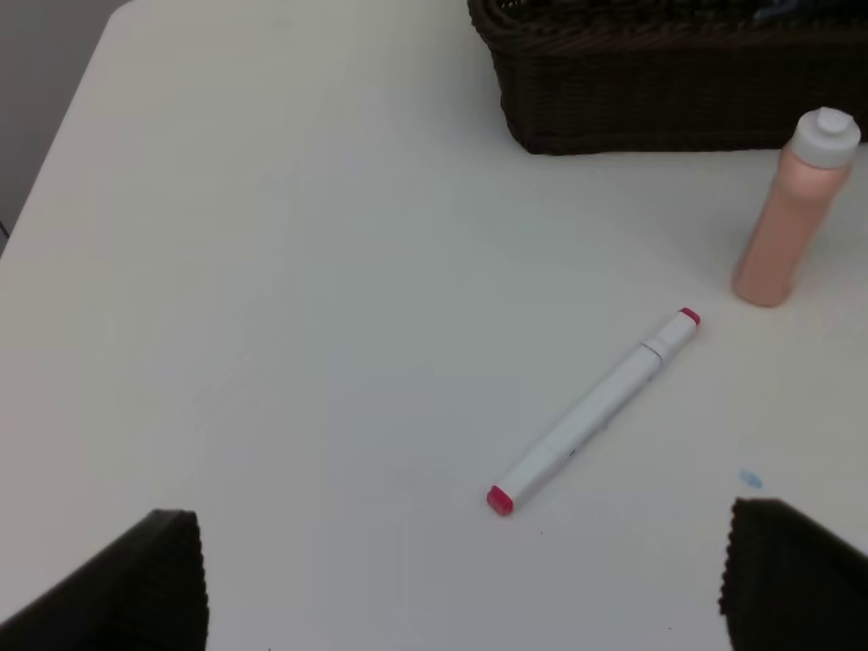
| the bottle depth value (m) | 0.417 |
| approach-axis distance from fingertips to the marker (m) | 0.266 |
